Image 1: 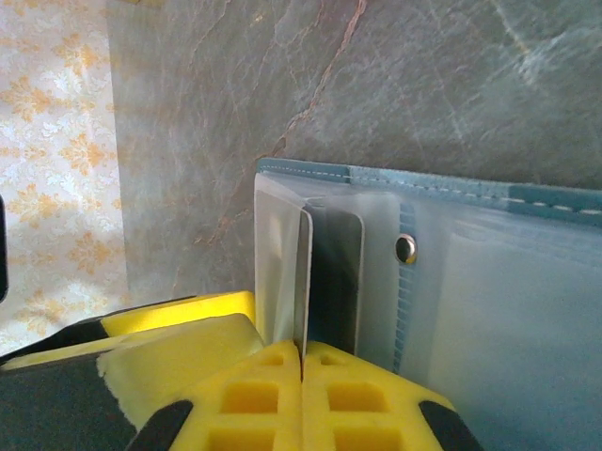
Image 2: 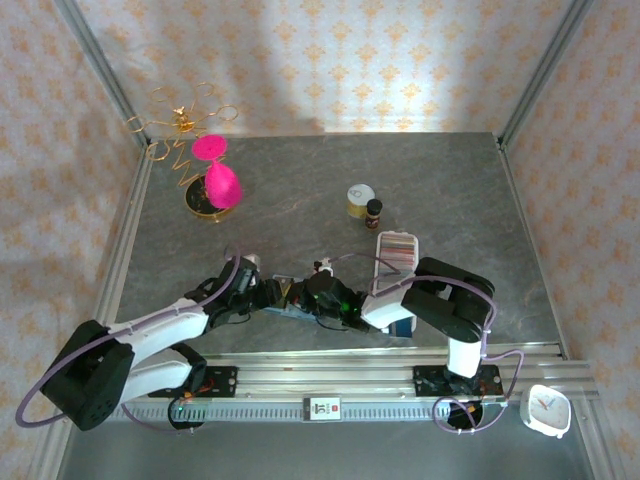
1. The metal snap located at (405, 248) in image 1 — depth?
about 8.4cm
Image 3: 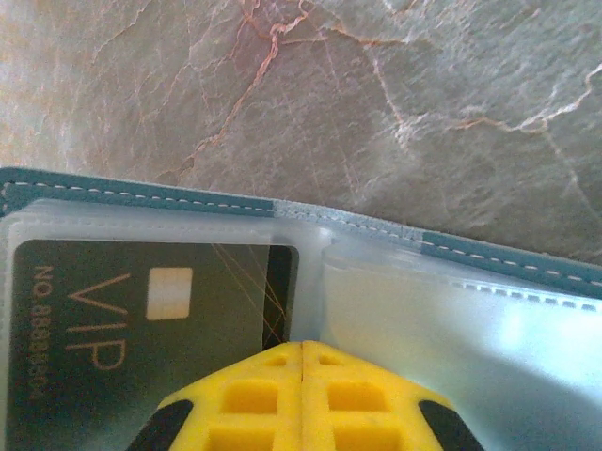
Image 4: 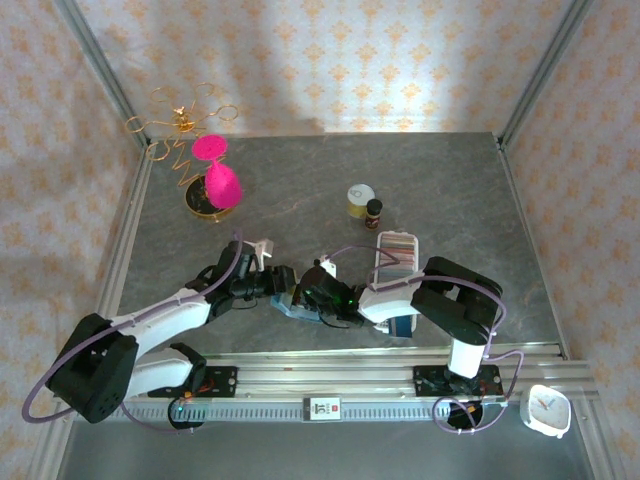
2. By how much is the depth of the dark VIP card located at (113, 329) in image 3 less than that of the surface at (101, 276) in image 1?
45.8cm
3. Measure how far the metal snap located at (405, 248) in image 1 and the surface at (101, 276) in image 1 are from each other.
about 54.8cm
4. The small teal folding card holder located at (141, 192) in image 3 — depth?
about 7.8cm
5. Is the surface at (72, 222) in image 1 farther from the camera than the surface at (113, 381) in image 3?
yes
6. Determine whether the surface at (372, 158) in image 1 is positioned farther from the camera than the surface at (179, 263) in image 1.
no
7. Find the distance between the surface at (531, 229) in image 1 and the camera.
about 6.1cm
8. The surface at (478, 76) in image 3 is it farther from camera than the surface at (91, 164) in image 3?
no
